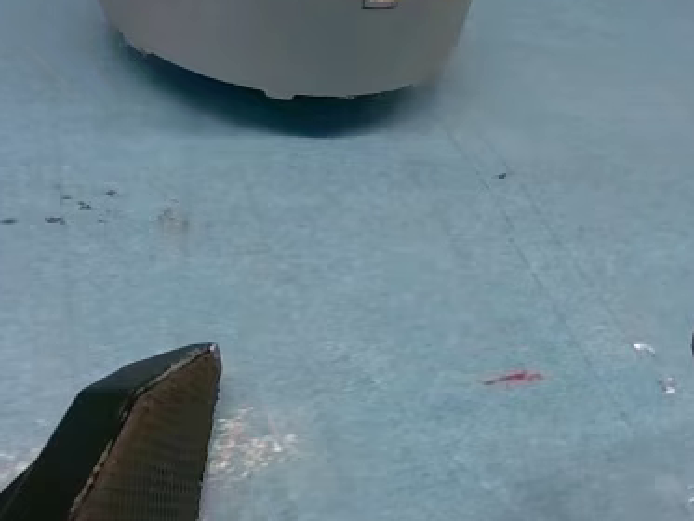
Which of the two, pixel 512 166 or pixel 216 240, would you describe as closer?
pixel 216 240

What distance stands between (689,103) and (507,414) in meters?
0.14

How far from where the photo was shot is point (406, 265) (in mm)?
147

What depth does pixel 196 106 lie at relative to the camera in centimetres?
17.2

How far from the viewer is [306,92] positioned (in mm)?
166

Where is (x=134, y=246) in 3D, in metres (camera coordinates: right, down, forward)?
(-0.039, -0.003, 0.138)

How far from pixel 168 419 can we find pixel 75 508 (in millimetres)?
21

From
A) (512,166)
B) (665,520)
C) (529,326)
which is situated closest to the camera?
(665,520)

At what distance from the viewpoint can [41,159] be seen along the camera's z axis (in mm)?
150

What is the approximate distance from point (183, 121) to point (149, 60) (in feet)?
0.09

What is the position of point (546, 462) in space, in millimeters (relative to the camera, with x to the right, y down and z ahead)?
(33, 33, 120)

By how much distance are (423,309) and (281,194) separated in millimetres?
40

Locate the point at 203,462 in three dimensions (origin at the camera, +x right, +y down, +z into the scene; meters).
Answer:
(-0.018, 0.026, 0.096)

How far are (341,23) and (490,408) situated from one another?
8.6cm

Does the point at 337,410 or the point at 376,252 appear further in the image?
the point at 376,252

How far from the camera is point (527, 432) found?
12.3 cm

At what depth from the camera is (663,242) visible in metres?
0.17

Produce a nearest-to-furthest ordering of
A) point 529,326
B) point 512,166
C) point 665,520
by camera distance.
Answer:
point 665,520, point 529,326, point 512,166

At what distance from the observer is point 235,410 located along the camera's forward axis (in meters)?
0.12

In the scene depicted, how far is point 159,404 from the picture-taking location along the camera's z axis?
84mm

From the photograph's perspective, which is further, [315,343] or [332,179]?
[332,179]

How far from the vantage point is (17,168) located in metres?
0.15
